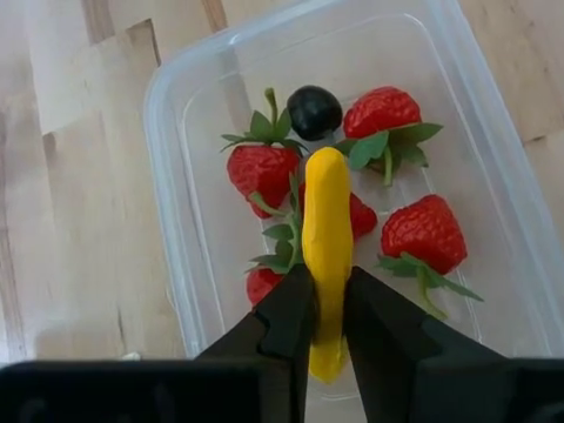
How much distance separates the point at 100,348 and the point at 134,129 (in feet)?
0.51

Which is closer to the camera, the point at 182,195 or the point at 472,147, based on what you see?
the point at 472,147

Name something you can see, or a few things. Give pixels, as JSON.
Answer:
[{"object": "clear rectangular plastic tupperware", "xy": [183, 106]}]

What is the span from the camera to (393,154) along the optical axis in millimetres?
194

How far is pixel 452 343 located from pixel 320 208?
1.79 inches

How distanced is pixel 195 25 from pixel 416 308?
11.07 inches

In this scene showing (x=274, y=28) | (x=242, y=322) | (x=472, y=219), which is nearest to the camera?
(x=242, y=322)

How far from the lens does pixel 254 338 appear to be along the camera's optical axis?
0.06 meters

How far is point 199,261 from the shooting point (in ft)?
0.80

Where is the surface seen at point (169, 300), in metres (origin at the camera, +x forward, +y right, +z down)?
(0.245, -0.072, 0.057)

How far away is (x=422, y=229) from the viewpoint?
17.6 centimetres

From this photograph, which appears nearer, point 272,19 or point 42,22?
point 272,19

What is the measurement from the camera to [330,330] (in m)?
0.10

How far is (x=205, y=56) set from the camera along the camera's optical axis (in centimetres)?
27.4

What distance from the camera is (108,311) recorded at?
25.6 centimetres

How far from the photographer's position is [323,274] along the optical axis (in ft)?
0.32

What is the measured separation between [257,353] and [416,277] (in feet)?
0.48

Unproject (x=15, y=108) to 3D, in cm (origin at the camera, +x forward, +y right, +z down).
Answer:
(32.5, -22.5, -8.7)
